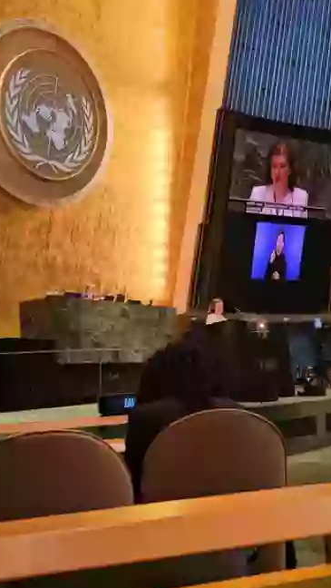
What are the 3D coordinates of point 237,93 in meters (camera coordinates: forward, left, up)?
(8.39, -0.75, 2.10)

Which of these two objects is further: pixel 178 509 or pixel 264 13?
pixel 264 13

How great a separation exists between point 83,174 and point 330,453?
11.3 ft

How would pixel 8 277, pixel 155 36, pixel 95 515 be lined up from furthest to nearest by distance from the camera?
pixel 155 36 → pixel 8 277 → pixel 95 515

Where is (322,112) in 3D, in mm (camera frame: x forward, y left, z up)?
(9092, -1781, 2065)

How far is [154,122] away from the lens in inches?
328

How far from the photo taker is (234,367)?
7.16m

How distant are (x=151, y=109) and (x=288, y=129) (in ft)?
5.25

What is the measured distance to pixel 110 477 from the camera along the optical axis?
1.70 m

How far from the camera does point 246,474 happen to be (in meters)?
1.94

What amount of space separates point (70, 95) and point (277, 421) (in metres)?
3.58

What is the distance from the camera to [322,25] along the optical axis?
8.89 m

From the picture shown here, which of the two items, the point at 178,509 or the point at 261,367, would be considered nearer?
the point at 178,509

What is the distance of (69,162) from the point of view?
7.52 m

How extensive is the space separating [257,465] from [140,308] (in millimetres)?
5597

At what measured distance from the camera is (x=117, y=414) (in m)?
3.80

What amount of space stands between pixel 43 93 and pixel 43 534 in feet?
21.3

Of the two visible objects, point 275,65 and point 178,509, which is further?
point 275,65

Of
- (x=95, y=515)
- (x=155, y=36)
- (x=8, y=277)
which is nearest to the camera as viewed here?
(x=95, y=515)

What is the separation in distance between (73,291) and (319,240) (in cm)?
333

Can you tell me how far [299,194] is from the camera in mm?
9115

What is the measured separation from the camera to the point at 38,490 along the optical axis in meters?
1.64

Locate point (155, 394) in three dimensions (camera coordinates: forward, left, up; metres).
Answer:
(2.34, 0.03, -0.30)
